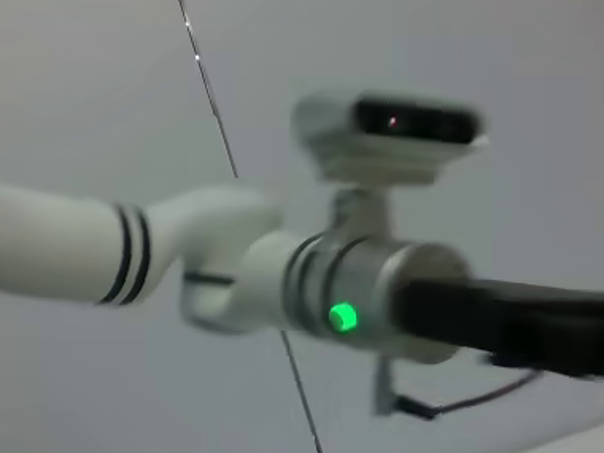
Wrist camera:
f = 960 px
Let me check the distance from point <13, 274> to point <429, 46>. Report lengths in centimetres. 54.7
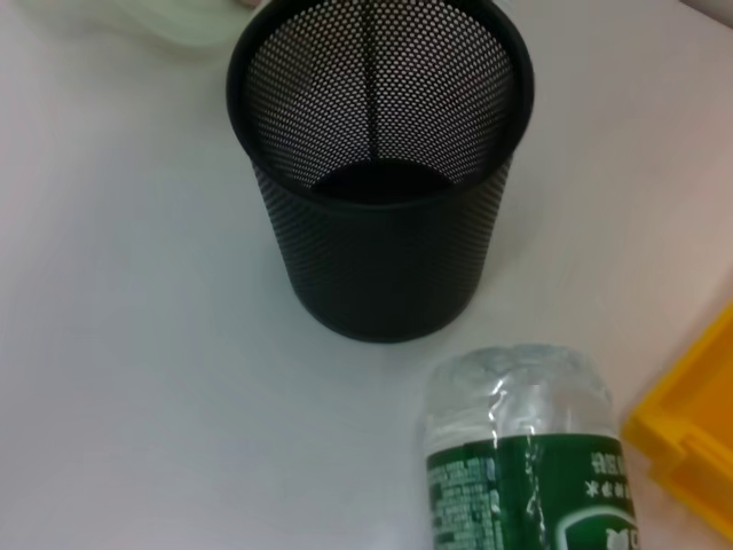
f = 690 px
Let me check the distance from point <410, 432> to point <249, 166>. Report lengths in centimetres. 13.2
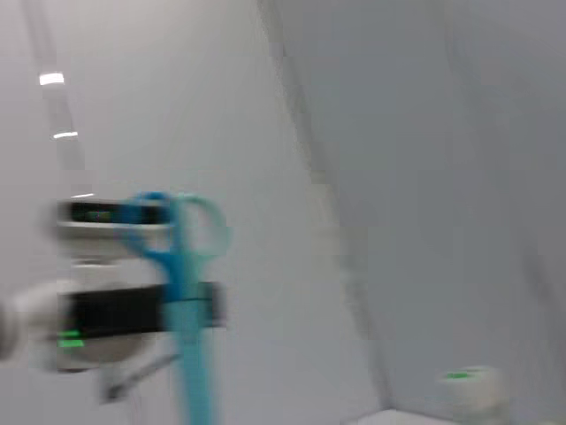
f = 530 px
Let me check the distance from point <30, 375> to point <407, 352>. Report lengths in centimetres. 53.9
